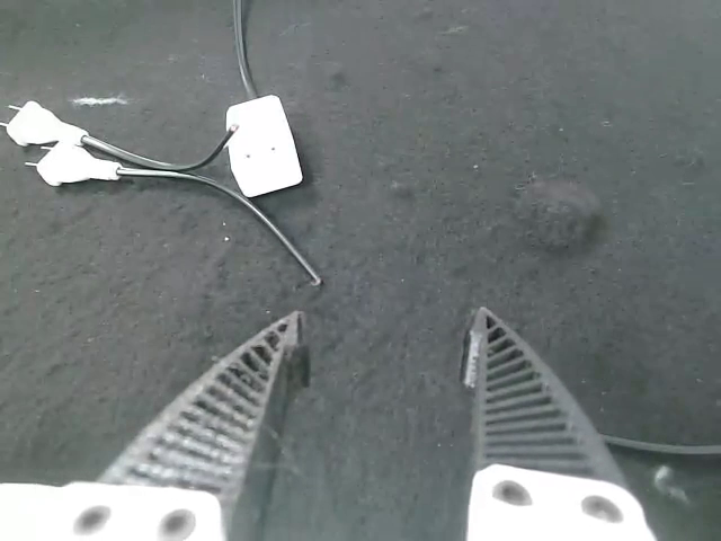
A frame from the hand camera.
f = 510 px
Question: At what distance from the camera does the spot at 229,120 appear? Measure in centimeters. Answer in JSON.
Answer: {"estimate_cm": 25}

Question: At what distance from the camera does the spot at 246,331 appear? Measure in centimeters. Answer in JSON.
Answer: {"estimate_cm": 21}

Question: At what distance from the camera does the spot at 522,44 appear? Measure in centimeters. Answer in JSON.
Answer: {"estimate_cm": 27}

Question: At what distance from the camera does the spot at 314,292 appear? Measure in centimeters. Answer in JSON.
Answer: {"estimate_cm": 22}

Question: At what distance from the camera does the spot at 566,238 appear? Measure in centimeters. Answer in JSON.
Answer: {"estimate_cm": 21}

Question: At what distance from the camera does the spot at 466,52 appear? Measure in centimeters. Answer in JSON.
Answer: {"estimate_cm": 28}

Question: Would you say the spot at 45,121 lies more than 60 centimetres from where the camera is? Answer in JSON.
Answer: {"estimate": false}

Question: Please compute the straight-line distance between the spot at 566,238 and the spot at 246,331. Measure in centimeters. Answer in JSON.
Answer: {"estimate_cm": 14}

